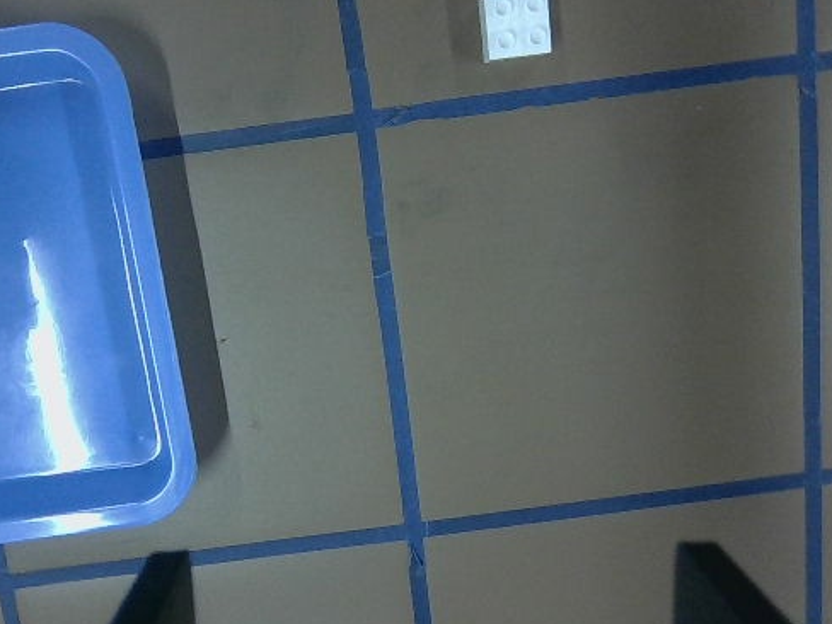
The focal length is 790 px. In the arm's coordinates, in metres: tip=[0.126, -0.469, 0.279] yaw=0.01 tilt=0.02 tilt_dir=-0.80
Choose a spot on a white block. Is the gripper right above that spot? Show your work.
White block: pixel (515, 31)
Going straight down, the gripper lands at: (385, 319)
Offset right in the image ~ 0.066 m
Offset up in the image ~ 0.148 m
Image right, in the arm's axes = (cos(yaw), sin(yaw)) = (cos(0.01), sin(0.01)) = (1.000, 0.010)
Image up, in the arm's axes = (-sin(yaw), cos(yaw)) = (-0.010, 1.000)
Move = offset right * image right + offset up * image up = 0.066 * (1.000, 0.010) + 0.148 * (-0.010, 1.000) = (0.065, 0.149) m
Goal = tip + move = (0.126, -0.469) + (0.065, 0.149) = (0.191, -0.320) m
Distance to move = sqrt(0.065**2 + 0.149**2) = 0.163 m
Lined up (within 0.02 m)? 0.163 >= 0.02, so no
